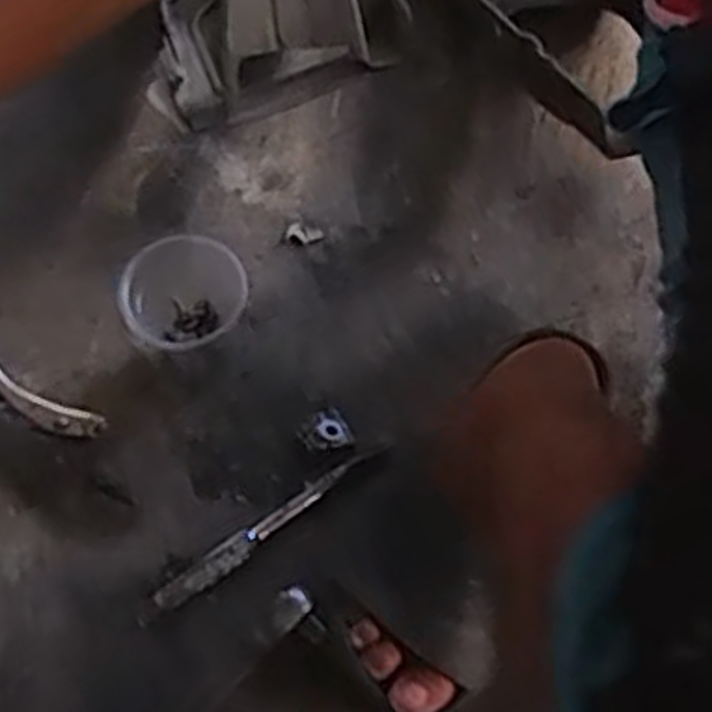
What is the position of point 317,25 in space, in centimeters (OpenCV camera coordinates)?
(-2.2, -20.1, 66.7)

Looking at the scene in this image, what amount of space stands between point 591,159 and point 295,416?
0.305 metres

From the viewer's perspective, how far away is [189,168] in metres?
0.834

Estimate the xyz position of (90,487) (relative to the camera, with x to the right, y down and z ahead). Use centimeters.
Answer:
(-17.7, 8.9, 72.0)

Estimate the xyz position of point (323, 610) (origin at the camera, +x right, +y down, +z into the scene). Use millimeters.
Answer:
(-20, 157, 653)

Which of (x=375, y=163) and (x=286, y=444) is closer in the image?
(x=286, y=444)

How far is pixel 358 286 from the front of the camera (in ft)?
2.576

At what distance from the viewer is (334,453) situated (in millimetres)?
720

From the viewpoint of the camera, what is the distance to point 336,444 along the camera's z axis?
2.370ft

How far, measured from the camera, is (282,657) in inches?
25.93

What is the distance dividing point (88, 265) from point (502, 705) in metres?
0.431

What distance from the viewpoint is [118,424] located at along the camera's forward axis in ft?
2.430

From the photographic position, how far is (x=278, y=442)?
2.397ft

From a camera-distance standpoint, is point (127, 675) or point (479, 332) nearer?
point (127, 675)

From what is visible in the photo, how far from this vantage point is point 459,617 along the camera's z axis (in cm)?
61.7

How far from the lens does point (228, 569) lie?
0.688 metres

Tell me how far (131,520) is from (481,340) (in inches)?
10.71

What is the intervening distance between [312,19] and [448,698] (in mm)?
416

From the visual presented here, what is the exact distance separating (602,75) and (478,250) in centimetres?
19.4

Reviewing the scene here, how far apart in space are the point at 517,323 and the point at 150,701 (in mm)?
355
